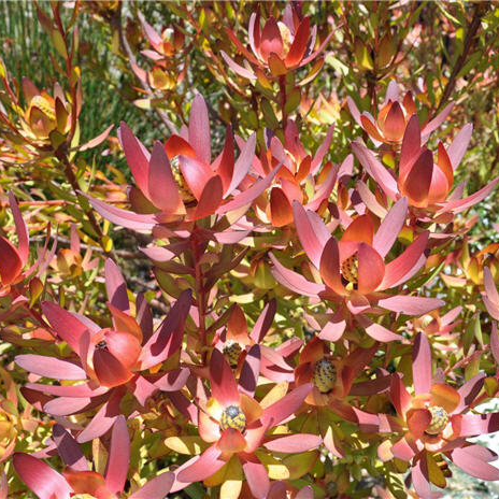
Estimate how far the plant bud at pixel (181, 181) lies from the red leaf at pixel (162, 182) in the physical scene.
Roughly 43 mm in a straight line.
Say the depth of the plant bud at pixel (181, 181).
I'd say 417 mm.
What's the depth to the rosette of pink leaves at pixel (186, 179)?
It's 389 mm away.
Determine whether the red leaf at pixel (162, 182) is located at a distance greater than 820 mm from the camera.
no
Depth of the spot at (201, 150) from the viewer?
Around 425 mm.
Check: the spot at (154, 352) nearer than 900 mm to camera?
yes
